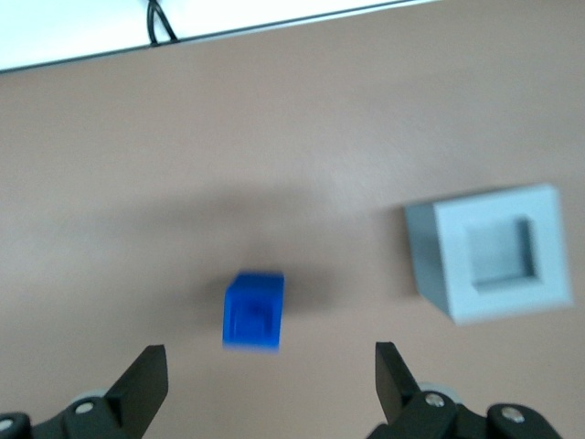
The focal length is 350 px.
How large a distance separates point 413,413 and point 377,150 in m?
0.283

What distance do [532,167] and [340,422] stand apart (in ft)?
1.044

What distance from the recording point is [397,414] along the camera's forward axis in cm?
10.5

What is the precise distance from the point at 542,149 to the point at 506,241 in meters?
0.134

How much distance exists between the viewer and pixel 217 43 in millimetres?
337

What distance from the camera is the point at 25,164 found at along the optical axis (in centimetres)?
34.4

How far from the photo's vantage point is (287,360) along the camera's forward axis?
0.354 metres

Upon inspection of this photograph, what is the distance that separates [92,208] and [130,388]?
0.943 ft

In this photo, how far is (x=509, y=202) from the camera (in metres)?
0.267

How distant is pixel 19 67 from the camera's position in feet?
1.113

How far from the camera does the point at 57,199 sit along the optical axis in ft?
1.134

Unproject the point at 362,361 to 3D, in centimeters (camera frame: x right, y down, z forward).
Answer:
(6.6, 14.3, 35.4)

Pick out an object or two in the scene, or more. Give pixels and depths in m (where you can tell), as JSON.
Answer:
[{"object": "white strip", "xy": [110, 37], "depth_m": 0.335}, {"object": "black cable", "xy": [163, 20]}]

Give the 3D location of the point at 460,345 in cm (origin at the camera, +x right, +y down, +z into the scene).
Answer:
(16.5, 12.6, 35.3)

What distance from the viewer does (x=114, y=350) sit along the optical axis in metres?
0.354
